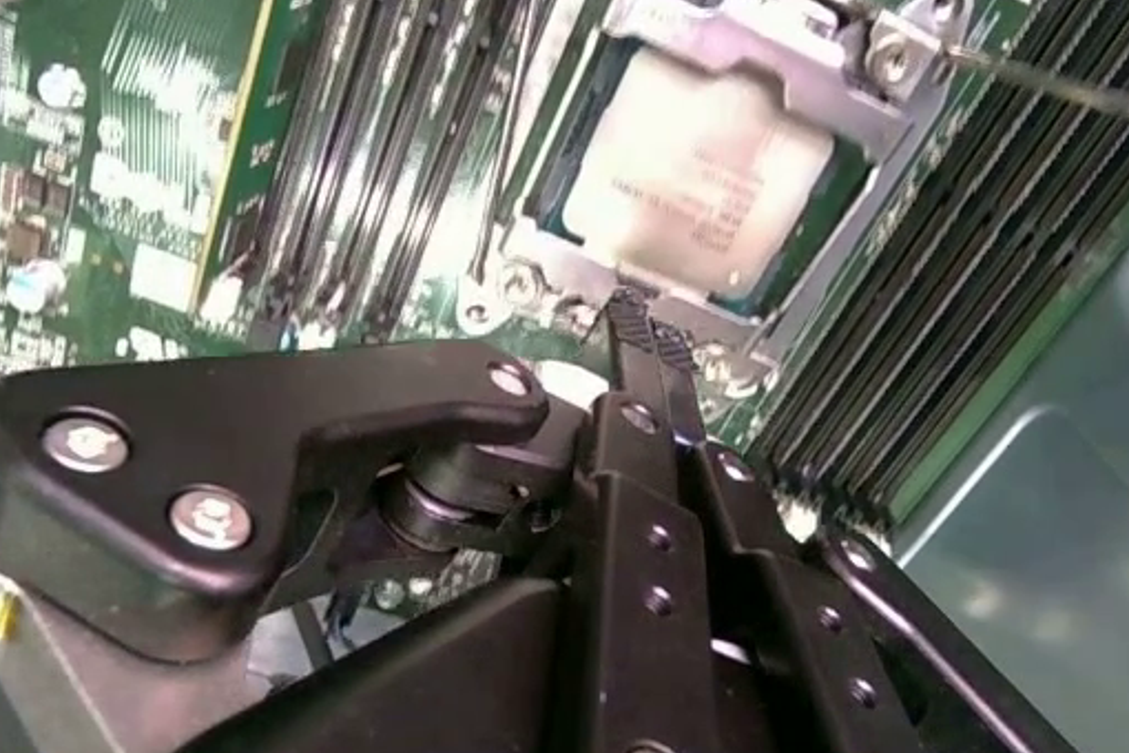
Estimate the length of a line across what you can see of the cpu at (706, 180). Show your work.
Physical size ≈ 4.4 cm
Endpoints: (596, 125), (794, 224)
Size in pixels = sqrt((794 - 596)^2 + (224 - 125)^2) = 221 px
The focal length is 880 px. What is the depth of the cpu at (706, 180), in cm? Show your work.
Depth = focal length * physical size / size in pixels = 880 * 4.4 / 221 = 17.5 cm
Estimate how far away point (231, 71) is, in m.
0.170
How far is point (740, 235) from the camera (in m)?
0.177
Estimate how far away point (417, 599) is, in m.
0.237
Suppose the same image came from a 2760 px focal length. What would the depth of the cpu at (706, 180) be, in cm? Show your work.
Depth = focal length * physical size / size in pixels = 2760 * 4.4 / 221 = 55.0 cm
